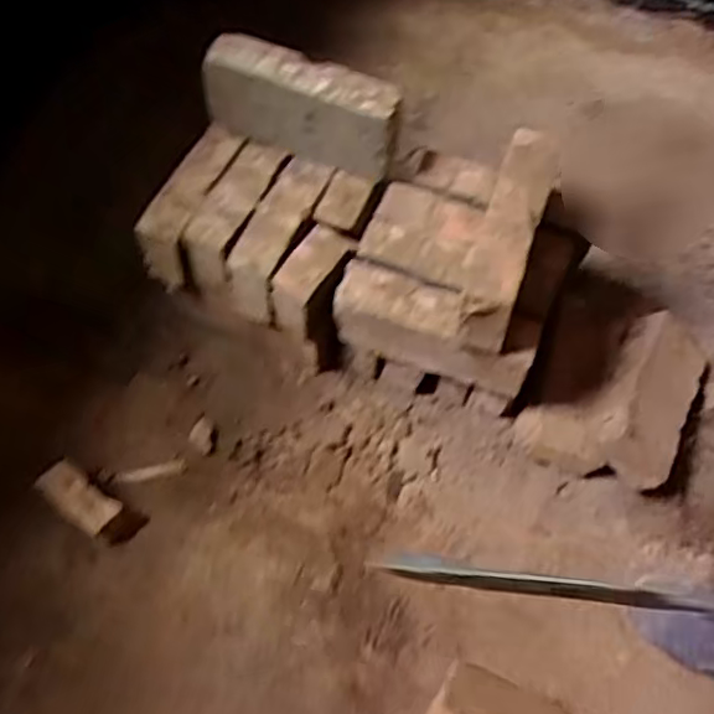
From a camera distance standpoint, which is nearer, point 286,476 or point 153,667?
point 153,667

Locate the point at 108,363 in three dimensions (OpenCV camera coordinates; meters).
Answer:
(-0.348, 0.010, 1.023)

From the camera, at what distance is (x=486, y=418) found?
1028 mm

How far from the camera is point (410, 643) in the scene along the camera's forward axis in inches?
36.52

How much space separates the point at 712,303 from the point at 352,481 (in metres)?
0.695

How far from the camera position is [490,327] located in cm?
79.0

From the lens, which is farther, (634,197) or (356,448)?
(634,197)

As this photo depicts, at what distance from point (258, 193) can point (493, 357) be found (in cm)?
36.2

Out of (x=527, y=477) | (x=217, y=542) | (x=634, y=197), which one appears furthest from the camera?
(x=634, y=197)

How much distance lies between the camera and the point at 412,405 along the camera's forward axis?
40.82 inches

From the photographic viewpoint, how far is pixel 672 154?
4.779 feet

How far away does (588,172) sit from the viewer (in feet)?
4.492

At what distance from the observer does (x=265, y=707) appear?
845 millimetres

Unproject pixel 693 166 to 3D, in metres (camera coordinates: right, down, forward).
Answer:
(0.656, -0.371, 1.424)

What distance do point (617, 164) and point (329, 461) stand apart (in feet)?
2.828

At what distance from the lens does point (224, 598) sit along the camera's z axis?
0.890m

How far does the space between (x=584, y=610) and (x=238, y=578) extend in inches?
17.97

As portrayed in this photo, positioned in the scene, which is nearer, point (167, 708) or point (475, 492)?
point (167, 708)

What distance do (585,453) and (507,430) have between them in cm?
10.8

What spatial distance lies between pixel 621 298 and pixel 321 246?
0.497 m

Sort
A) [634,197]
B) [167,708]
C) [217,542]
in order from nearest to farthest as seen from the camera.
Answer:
[167,708]
[217,542]
[634,197]

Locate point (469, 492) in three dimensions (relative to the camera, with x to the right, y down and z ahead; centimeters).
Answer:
(15.7, 19.1, 102.6)

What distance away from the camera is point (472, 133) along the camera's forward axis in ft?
5.047
